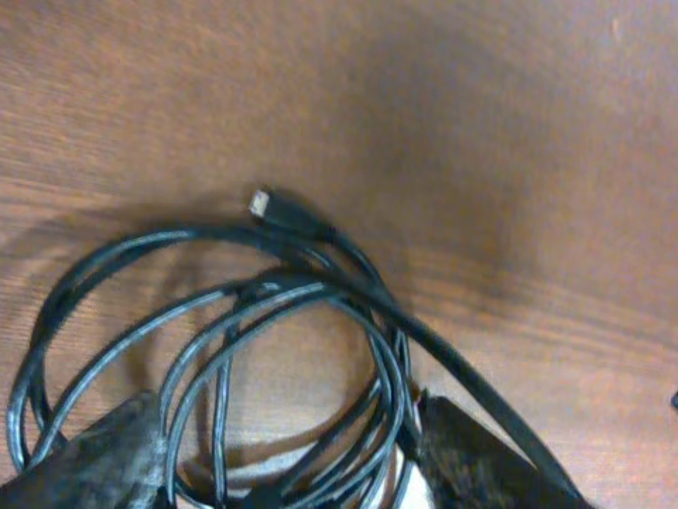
**Question:** Depth estimate for the spot at pixel (605, 241), please. Reply in plain English.
**Answer:** It's roughly 34.0 cm from the lens.

**Question:** Where along the depth axis is the spot at pixel (33, 478), counting from the camera? Reply in plain English.
**Answer:** It's roughly 5.6 cm from the lens.

**Question:** Tell me if the spot at pixel (346, 279) is farther away than the spot at pixel (283, 344). Yes or no?
**Answer:** No

